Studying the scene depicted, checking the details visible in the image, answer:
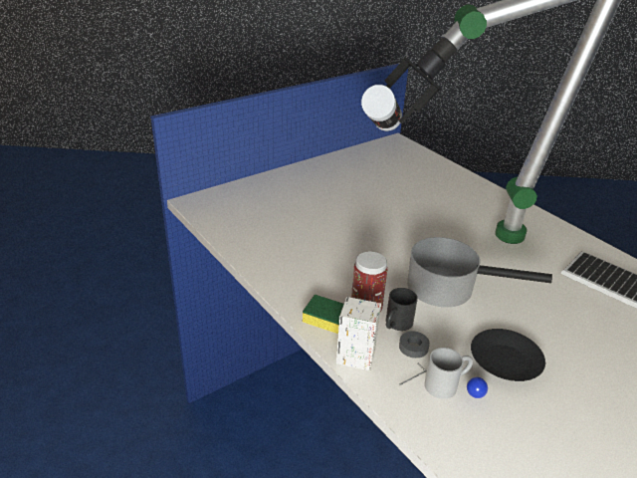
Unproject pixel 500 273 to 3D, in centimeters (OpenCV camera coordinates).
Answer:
(43.4, 8.2, 142.2)

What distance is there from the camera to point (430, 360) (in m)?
1.201

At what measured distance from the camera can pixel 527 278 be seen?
1.397 meters

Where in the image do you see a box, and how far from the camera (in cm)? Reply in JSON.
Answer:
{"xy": [357, 333], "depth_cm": 122.6}

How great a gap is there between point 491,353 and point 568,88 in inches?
26.69

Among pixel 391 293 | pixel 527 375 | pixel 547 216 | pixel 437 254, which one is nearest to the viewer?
pixel 527 375

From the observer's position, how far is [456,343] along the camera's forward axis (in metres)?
1.358

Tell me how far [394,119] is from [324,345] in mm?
569

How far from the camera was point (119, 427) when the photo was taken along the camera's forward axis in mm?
2235

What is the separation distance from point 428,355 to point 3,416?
176.3 centimetres

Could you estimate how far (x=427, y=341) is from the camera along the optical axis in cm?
133.3

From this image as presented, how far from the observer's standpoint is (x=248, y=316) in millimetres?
2302

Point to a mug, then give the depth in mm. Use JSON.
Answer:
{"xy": [445, 379], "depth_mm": 1190}

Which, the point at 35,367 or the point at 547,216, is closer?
the point at 547,216

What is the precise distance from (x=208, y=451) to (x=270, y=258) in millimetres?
954

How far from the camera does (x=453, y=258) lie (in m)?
1.564

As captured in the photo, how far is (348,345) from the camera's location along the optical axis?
49.24 inches

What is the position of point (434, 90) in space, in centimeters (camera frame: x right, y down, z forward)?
(28.7, -36.9, 147.5)

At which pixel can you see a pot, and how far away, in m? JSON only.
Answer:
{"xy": [453, 264], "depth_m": 1.572}

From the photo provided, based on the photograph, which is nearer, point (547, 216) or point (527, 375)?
point (527, 375)
